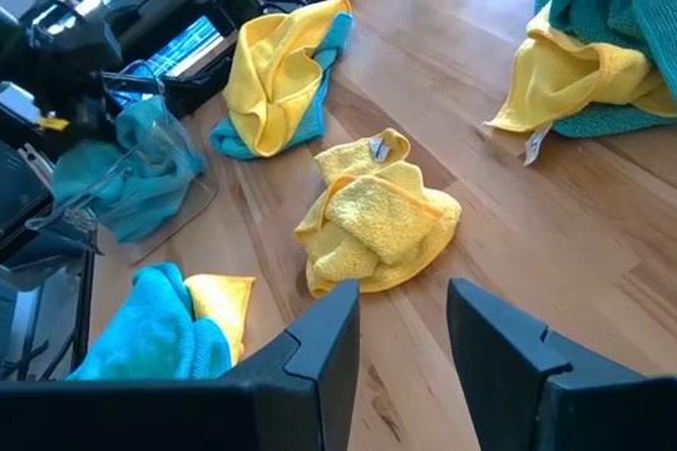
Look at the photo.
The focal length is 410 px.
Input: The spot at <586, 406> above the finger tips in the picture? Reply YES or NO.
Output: NO
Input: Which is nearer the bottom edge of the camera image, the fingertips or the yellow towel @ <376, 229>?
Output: the fingertips
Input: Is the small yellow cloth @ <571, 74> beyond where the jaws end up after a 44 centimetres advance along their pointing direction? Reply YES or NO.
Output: NO
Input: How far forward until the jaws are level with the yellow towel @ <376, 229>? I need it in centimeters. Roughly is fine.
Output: 17 centimetres
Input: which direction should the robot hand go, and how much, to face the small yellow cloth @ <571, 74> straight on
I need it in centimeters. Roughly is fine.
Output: right 13 centimetres / up 6 centimetres
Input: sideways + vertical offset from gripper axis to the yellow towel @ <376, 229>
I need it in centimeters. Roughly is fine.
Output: left 1 centimetre / down 5 centimetres
